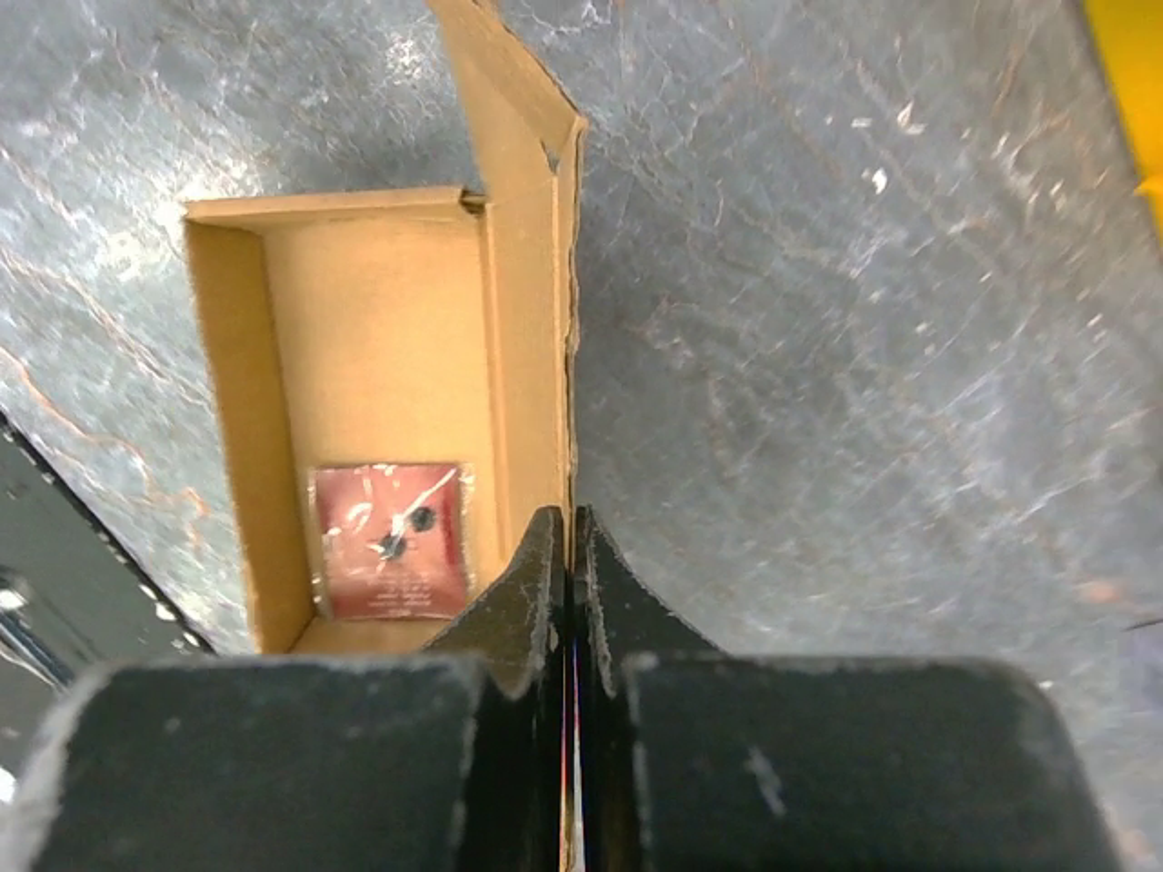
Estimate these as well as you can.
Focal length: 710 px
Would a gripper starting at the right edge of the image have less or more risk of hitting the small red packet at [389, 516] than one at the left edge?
Less
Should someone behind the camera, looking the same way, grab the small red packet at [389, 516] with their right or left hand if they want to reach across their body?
Right
